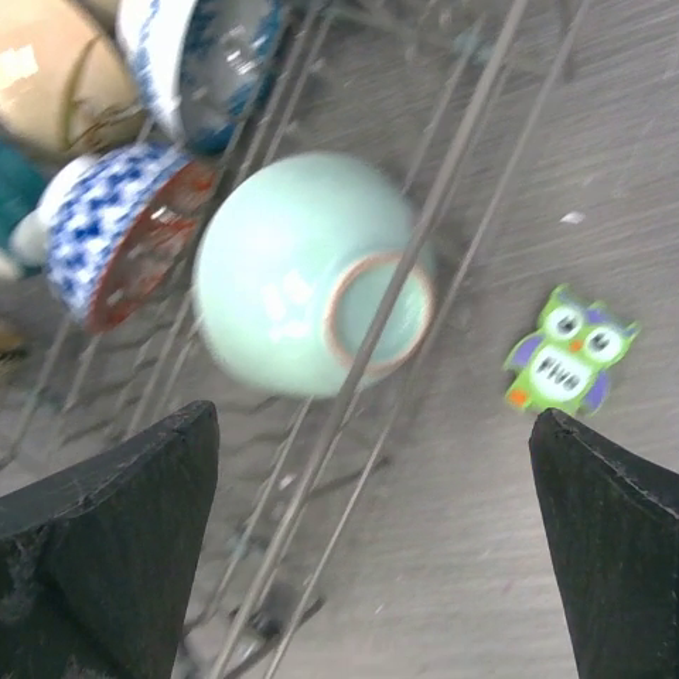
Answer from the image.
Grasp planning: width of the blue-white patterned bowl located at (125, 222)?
~6.7 centimeters
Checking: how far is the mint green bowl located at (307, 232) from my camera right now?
~25.9 centimeters
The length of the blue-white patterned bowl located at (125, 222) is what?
~9.7 centimeters
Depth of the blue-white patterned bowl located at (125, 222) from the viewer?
~29.7 centimeters
